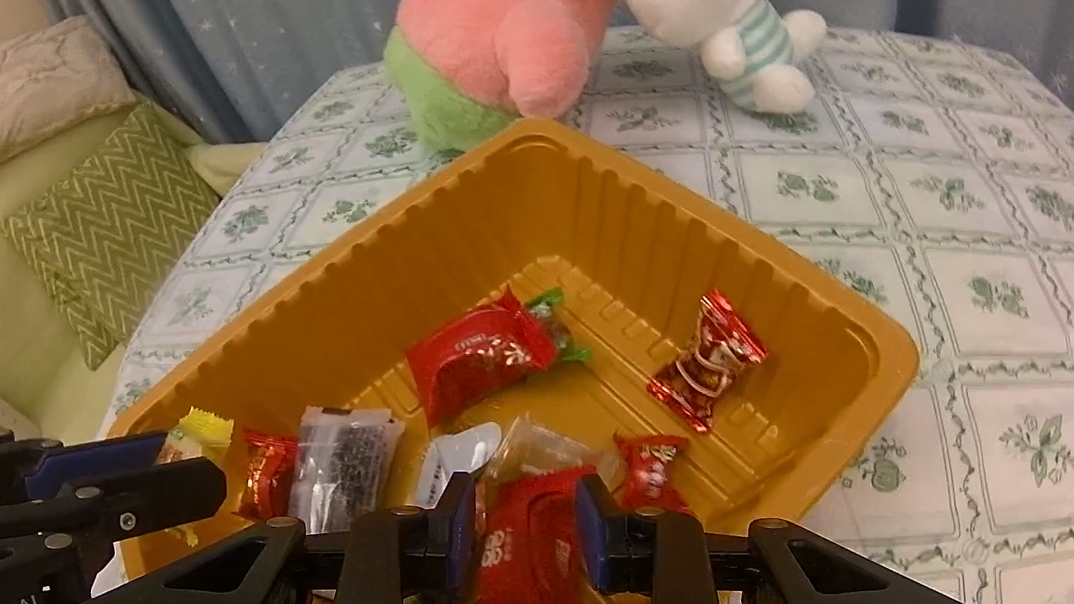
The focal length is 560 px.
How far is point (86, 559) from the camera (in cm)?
9.2
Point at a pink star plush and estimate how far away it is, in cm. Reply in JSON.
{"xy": [511, 5], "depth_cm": 29.1}
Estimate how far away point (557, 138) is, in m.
0.253
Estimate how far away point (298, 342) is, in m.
0.244
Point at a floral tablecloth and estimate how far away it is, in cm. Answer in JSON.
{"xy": [978, 193], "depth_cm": 26.5}
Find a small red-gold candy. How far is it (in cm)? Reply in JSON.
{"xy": [707, 359], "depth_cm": 21.2}
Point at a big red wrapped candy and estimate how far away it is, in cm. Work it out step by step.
Location: (477, 359)
Edges: (417, 390), (544, 318)
Apparent span = sqrt((544 - 417)^2 + (390 - 318)^2) = 146 px
Actual span ≈ 6.3 cm
Distance from the camera = focal length * actual span / apparent span = 560 * 6.3 / 146 = 24.2 cm
